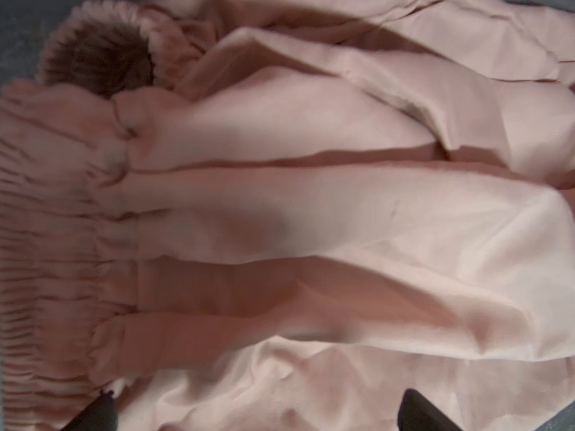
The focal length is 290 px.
<question>alignment move for the cloth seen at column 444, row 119? Use millimetres.</question>
<answer>right 78, then up 78</answer>
<question>I need the approach-axis distance from the fingertips to the cloth. Use millimetres. Digits only.</question>
<answer>64</answer>
